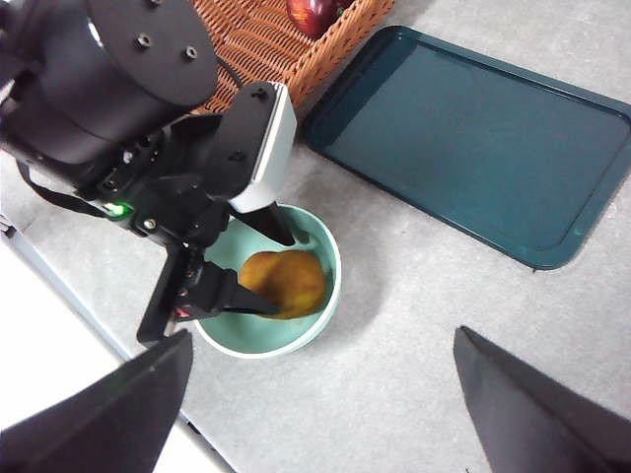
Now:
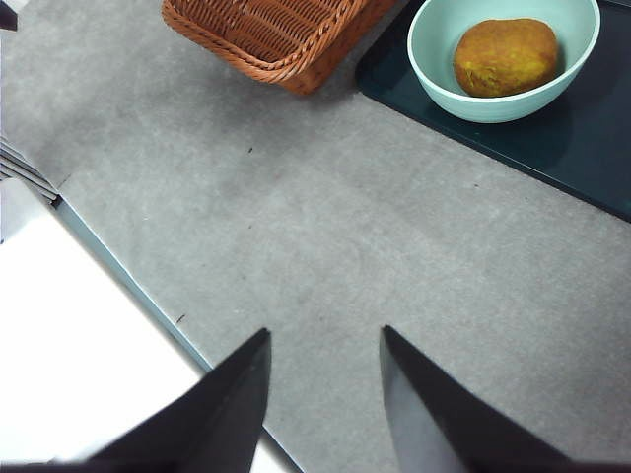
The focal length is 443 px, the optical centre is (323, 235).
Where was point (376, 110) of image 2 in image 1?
[318, 163]
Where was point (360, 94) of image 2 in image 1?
[305, 147]
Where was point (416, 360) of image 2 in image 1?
on the gripper
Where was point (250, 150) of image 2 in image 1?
hidden
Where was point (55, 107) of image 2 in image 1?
hidden
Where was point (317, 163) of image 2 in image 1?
hidden
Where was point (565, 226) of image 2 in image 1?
[473, 268]
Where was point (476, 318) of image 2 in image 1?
[402, 349]
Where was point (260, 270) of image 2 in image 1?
hidden
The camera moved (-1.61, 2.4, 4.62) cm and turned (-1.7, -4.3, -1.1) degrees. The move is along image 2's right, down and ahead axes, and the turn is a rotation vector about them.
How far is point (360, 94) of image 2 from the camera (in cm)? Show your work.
In image 1: (305, 147)
Lens distortion: small
With the camera's turn undone = (305, 147) rotated by (1.7, 4.3, 1.1) degrees = (340, 133)
Disparity in y = 133 − 94 = 39 px
Pixels from centre = 133 − 235 = -102 px
Depth = (focal length × move down − pixels from centre × move ahead) / disparity = (443 × 2.4 − (-102) × 4.62) / 39 = (1063.2 − (-471.24)) / 39 = 1534.44 / 39 = 39.3 cm
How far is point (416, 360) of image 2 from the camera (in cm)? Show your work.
In image 1: it moves with the camera, so can't triangulate
Depth by eye ≈ 10.0 cm
